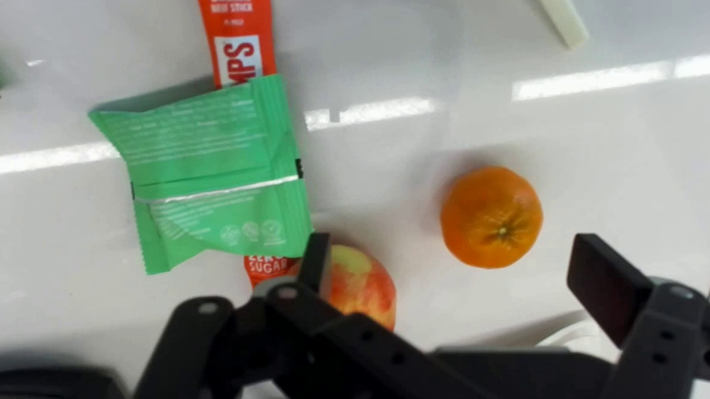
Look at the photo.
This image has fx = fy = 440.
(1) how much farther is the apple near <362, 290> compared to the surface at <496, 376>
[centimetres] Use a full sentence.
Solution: Seen from the camera, the apple near <362, 290> lies further off than the surface at <496, 376> by about 13.2 centimeters.
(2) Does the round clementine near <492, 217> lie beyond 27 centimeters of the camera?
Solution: No.
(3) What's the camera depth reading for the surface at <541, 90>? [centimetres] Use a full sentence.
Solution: The distance from the camera to the surface at <541, 90> is 22.6 centimeters.
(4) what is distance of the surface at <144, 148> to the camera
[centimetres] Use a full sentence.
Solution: Relative to the camera, the surface at <144, 148> sits at a depth of 21.0 centimeters.
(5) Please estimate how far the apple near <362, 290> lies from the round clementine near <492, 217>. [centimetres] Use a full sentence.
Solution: The Euclidean distance from the apple near <362, 290> to the round clementine near <492, 217> measures 7.3 centimeters.
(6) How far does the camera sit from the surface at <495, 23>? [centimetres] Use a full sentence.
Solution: Measured from the camera, the surface at <495, 23> is 21.1 centimeters away.
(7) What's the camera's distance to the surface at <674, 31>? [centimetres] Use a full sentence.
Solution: The image puts the surface at <674, 31> at a depth of 21.4 centimeters.
